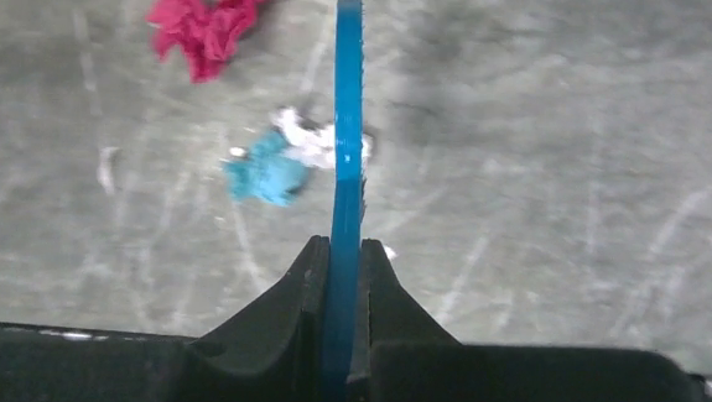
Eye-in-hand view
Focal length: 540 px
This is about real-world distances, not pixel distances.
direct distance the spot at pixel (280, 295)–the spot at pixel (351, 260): 0.025 metres
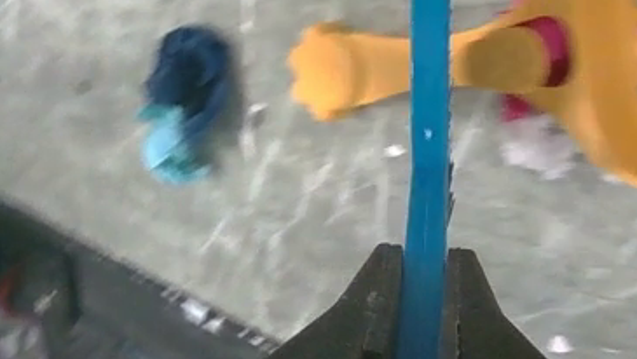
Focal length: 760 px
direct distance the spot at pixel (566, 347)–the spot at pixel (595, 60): 0.128 metres
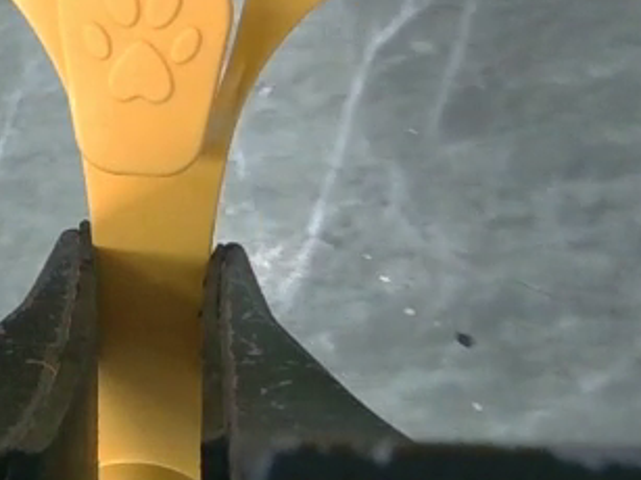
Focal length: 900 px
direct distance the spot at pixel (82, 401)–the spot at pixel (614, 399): 0.278 metres
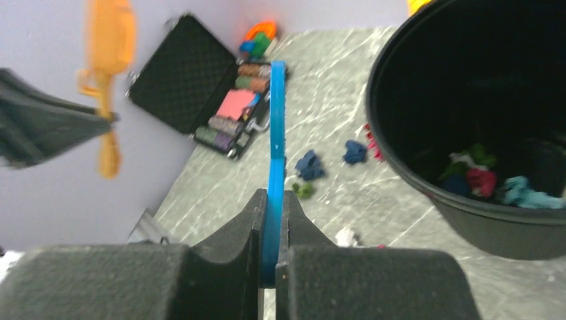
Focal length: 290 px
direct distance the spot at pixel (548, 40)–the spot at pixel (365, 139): 0.322 metres
